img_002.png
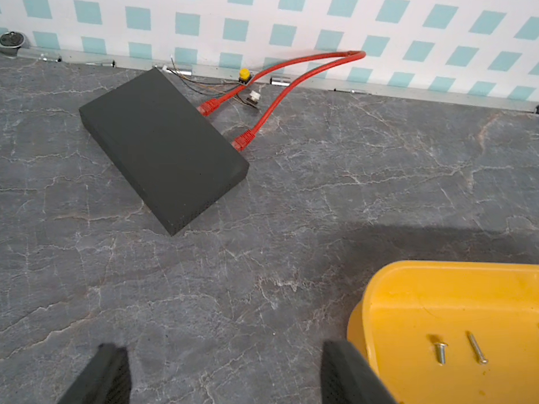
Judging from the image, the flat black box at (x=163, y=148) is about 0.161 metres long.
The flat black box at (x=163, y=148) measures 0.101 metres across.
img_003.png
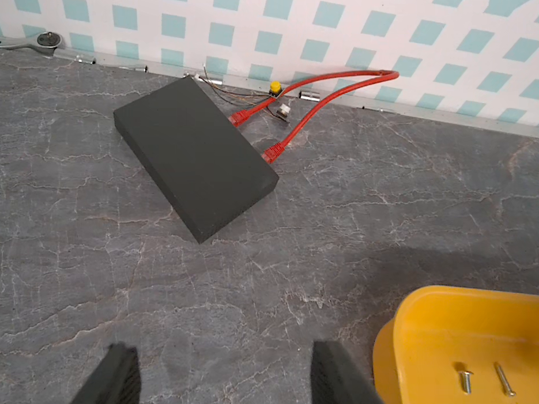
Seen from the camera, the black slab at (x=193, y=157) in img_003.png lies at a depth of 0.389 metres.
